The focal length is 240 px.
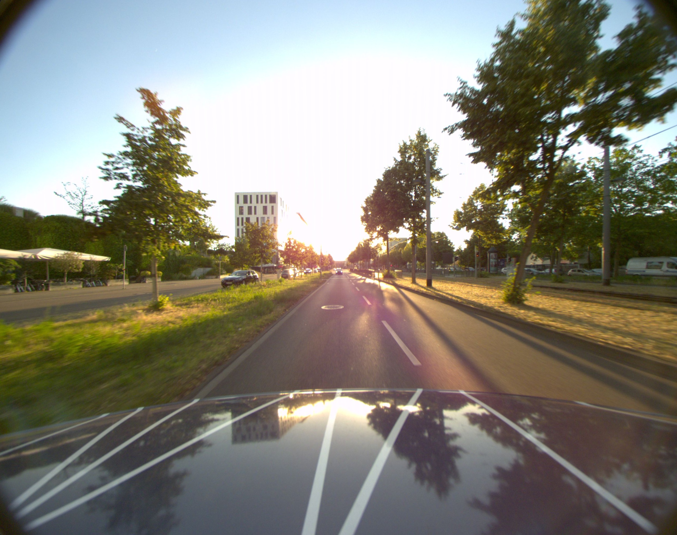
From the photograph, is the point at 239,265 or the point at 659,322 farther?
the point at 239,265

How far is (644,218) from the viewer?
2526 centimetres

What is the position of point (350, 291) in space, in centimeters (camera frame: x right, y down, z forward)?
(75, 146, 1624)

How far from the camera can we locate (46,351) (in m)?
4.42

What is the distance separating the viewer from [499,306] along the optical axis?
27.2 ft

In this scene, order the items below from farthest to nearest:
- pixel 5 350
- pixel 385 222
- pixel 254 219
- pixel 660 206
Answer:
pixel 254 219 > pixel 660 206 > pixel 385 222 > pixel 5 350

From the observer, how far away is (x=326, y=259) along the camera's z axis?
260 feet

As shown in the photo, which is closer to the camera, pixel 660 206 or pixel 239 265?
pixel 660 206

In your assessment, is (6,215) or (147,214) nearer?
(147,214)

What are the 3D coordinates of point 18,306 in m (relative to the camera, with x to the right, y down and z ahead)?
(-14.34, 1.61, 10.61)

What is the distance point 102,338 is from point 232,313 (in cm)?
344

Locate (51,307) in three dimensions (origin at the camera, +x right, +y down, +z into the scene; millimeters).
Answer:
(-12806, 1638, 10553)

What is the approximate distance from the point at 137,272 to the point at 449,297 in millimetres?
30750

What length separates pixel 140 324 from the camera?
654 cm

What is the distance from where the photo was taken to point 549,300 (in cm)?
978

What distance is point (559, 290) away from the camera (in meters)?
14.5

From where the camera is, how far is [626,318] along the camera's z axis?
6.52 metres

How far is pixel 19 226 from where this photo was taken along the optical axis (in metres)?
23.0

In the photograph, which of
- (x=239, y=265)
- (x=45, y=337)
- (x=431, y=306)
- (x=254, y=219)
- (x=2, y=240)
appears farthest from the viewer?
(x=254, y=219)

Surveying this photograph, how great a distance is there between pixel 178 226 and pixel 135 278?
997 inches

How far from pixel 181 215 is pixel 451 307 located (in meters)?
9.47

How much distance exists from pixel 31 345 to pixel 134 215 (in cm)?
364

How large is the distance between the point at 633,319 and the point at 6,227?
1656 inches
